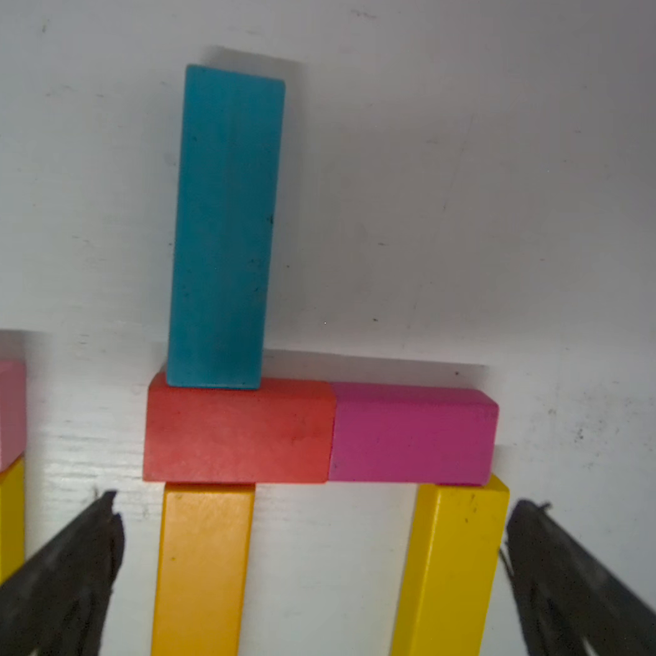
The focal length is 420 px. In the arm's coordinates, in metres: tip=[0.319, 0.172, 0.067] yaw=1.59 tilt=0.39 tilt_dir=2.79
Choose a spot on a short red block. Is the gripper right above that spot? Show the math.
Short red block: at (222, 423)
Where the gripper would land: (281, 440)
Error right in the picture ~ -0.019 m
Error up in the picture ~ 0.006 m
Picture right, in the arm's axes = (cos(yaw), sin(yaw)) = (cos(1.59), sin(1.59)) = (-0.019, 1.000)
Picture up, in the arm's axes = (-sin(yaw), cos(yaw)) = (-1.000, -0.019)
Move = error right * picture right + error up * picture up = -0.019 * (-0.019, 1.000) + 0.006 * (-1.000, -0.019) = (-0.006, -0.019) m
New position = tip + move = (0.319, 0.172) + (-0.006, -0.019) = (0.313, 0.153) m
Length of the move = sqrt((-0.006)**2 + (-0.019)**2) = 0.01992 m
Lined up (within 0.02 m)? 0.01992 < 0.02, so yes
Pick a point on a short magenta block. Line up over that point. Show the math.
Short magenta block: at (411, 434)
Where the gripper would land: (281, 440)
Error right in the picture ~ 0.045 m
Error up in the picture ~ -0.001 m
Picture right, in the arm's axes = (cos(yaw), sin(yaw)) = (cos(1.59), sin(1.59)) = (-0.019, 1.000)
Picture up, in the arm's axes = (-sin(yaw), cos(yaw)) = (-1.000, -0.019)
Move = error right * picture right + error up * picture up = 0.045 * (-0.019, 1.000) + (-0.001) * (-1.000, -0.019) = (0.000, 0.045) m
New position = tip + move = (0.319, 0.172) + (0.000, 0.045) = (0.319, 0.217) m
Length of the move = sqrt(0.000**2 + 0.045**2) = 0.045 m
Lined up before the move (within 0.02 m)? 0.045 >= 0.02, so no
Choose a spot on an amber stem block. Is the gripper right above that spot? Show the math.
Amber stem block: at (201, 566)
Where the gripper would land: (281, 440)
Error right in the picture ~ -0.027 m
Error up in the picture ~ -0.039 m
Picture right, in the arm's axes = (cos(yaw), sin(yaw)) = (cos(1.59), sin(1.59)) = (-0.019, 1.000)
Picture up, in the arm's axes = (-sin(yaw), cos(yaw)) = (-1.000, -0.019)
Move = error right * picture right + error up * picture up = -0.027 * (-0.019, 1.000) + (-0.039) * (-1.000, -0.019) = (0.040, -0.026) m
New position = tip + move = (0.319, 0.172) + (0.040, -0.026) = (0.359, 0.146) m
Length of the move = sqrt(0.040**2 + (-0.026)**2) = 0.048 m
Lined up (within 0.02 m)? 0.048 >= 0.02, so no
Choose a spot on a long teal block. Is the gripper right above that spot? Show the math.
Long teal block: at (224, 224)
Where the gripper would land: (281, 440)
Error right in the picture ~ -0.018 m
Error up in the picture ~ 0.065 m
Picture right, in the arm's axes = (cos(yaw), sin(yaw)) = (cos(1.59), sin(1.59)) = (-0.019, 1.000)
Picture up, in the arm's axes = (-sin(yaw), cos(yaw)) = (-1.000, -0.019)
Move = error right * picture right + error up * picture up = -0.018 * (-0.019, 1.000) + 0.065 * (-1.000, -0.019) = (-0.065, -0.019) m
New position = tip + move = (0.319, 0.172) + (-0.065, -0.019) = (0.254, 0.153) m
Length of the move = sqrt((-0.065)**2 + (-0.019)**2) = 0.068 m
Lined up (within 0.02 m)? 0.068 >= 0.02, so no
